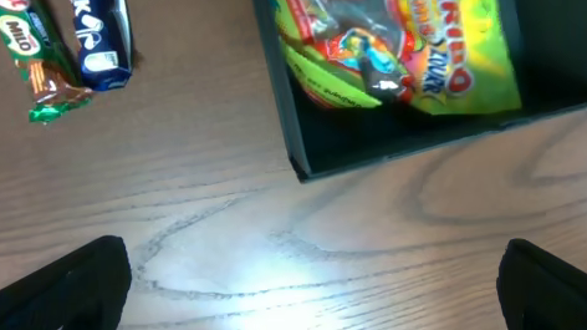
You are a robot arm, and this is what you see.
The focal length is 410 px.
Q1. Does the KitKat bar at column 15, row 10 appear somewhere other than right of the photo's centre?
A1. Yes

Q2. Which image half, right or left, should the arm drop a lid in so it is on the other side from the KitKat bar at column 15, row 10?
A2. Right

